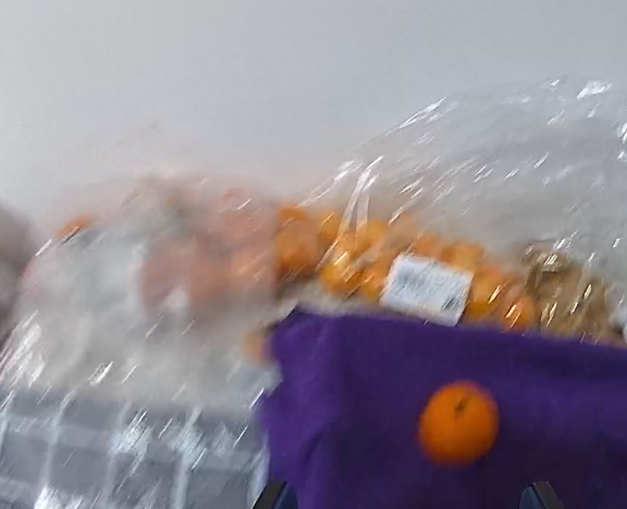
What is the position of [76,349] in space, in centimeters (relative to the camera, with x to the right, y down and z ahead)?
(-14.3, 4.6, 24.0)

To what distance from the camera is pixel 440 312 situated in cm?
30.7

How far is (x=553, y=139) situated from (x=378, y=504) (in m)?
0.308

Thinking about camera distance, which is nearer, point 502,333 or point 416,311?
point 502,333

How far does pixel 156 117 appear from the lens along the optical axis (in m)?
0.372

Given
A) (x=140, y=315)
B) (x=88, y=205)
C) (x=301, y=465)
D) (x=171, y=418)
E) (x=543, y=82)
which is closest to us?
(x=301, y=465)

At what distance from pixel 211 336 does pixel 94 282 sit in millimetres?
84

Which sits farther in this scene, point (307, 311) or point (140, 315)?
point (307, 311)

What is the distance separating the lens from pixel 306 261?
1.133 feet

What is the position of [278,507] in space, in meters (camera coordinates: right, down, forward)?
(-0.010, 0.055, 0.090)

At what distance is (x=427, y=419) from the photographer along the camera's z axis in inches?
8.61

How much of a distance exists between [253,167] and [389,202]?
0.418ft

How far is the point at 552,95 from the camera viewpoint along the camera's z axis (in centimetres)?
32.4

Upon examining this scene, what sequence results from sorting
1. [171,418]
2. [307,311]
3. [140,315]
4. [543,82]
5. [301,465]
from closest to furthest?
[301,465] < [171,418] < [140,315] < [307,311] < [543,82]

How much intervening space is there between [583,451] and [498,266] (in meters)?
0.159

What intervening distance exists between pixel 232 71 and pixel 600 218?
1.074 feet

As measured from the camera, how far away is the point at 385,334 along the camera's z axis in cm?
26.1

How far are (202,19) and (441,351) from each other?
313mm

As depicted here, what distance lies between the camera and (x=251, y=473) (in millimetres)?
213

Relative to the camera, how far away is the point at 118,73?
0.349m

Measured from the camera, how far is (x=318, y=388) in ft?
0.727

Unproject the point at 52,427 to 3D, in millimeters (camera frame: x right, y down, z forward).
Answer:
(-157, 85, 218)

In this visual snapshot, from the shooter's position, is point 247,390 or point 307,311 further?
point 307,311
